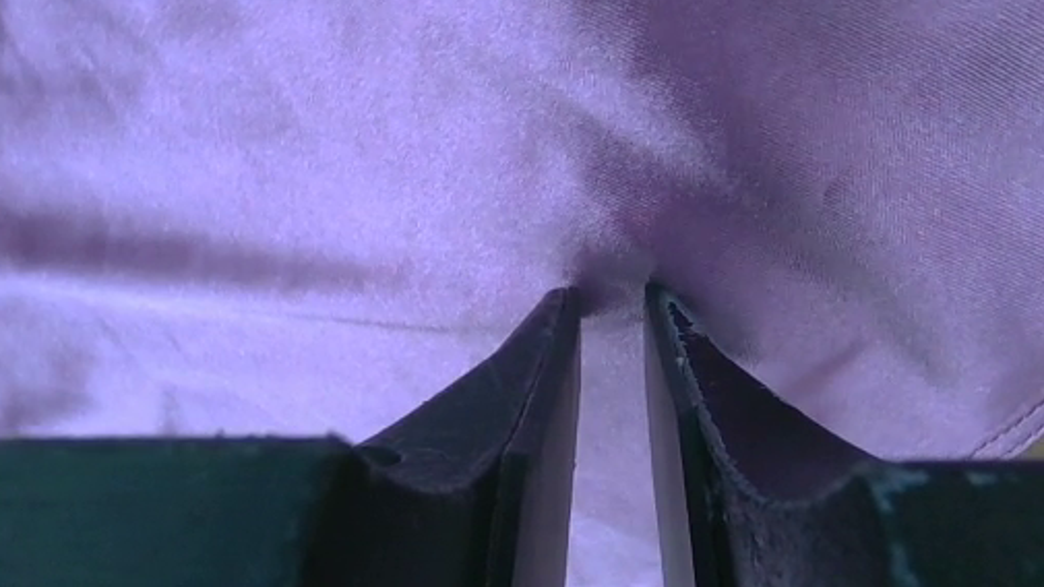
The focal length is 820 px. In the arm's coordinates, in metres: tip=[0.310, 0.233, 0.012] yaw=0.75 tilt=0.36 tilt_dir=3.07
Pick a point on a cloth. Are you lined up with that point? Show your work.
Cloth: at (369, 23)
Where the gripper would land: (615, 292)
Error right in the picture ≈ -0.041 m
Error up in the picture ≈ 0.049 m
Picture right, in the arm's axes = (cos(yaw), sin(yaw)) = (cos(0.75), sin(0.75)) = (0.732, 0.682)
Picture up, in the arm's axes = (-sin(yaw), cos(yaw)) = (-0.682, 0.732)
Move = error right * picture right + error up * picture up = -0.041 * (0.732, 0.682) + 0.049 * (-0.682, 0.732) = (-0.063, 0.008) m
Target = tip + move = (0.310, 0.233) + (-0.063, 0.008) = (0.247, 0.241) m
Length of the move = sqrt((-0.063)^2 + 0.008^2) = 0.064 m
Lined up (within 0.02 m)? 0.064 >= 0.02, so no
